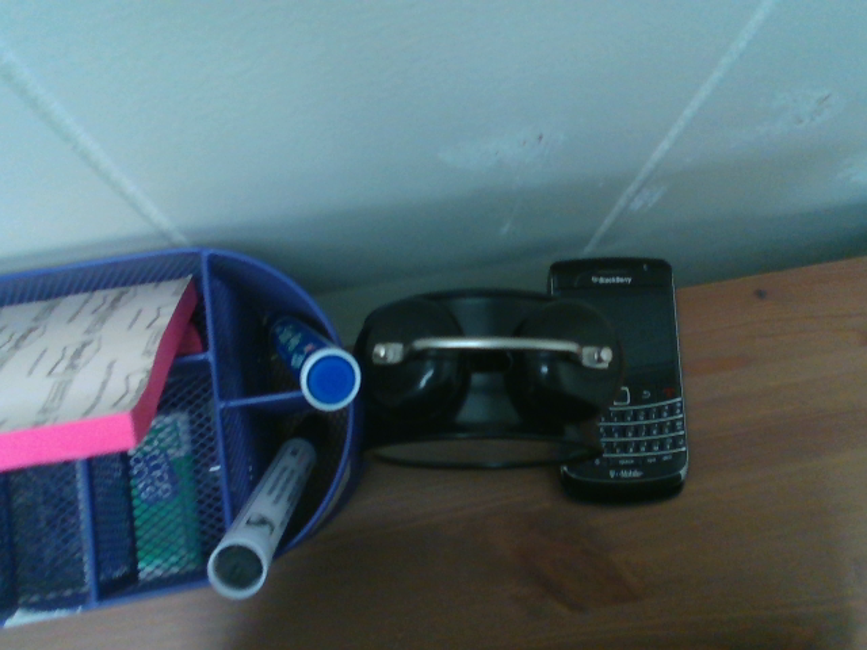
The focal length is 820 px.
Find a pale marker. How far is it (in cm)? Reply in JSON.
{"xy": [266, 523], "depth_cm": 25.4}
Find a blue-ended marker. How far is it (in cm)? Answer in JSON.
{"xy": [331, 379], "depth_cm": 24.4}
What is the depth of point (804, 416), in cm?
38.0
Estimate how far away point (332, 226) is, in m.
0.312
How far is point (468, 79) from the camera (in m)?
0.221
